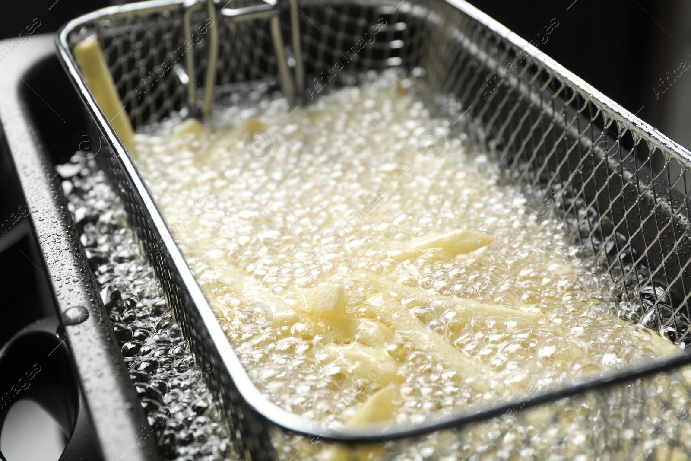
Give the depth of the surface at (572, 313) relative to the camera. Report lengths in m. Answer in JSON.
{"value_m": 0.302}
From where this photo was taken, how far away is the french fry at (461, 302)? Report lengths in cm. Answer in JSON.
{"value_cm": 29.5}
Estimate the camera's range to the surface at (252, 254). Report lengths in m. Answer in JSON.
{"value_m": 0.331}
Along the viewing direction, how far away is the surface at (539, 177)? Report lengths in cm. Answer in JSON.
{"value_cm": 36.0}
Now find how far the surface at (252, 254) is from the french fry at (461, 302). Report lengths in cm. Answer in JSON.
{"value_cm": 8.0}
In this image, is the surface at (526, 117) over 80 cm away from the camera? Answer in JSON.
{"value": false}
